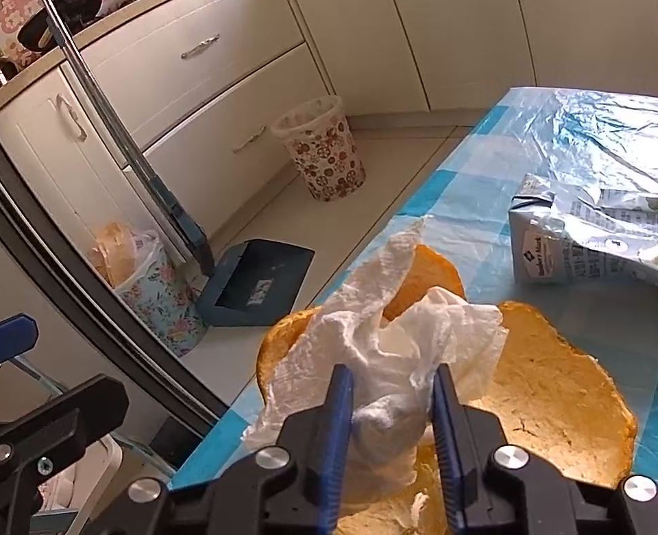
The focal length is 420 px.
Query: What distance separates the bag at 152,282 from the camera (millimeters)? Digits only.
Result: 892
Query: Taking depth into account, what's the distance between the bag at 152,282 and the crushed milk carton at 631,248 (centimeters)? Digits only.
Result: 91.3
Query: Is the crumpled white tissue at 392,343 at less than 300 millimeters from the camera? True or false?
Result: True.
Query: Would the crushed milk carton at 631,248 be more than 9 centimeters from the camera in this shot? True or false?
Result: True.
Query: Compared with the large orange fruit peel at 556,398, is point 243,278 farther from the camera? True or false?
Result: True.
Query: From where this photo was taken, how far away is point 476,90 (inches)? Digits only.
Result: 43.9
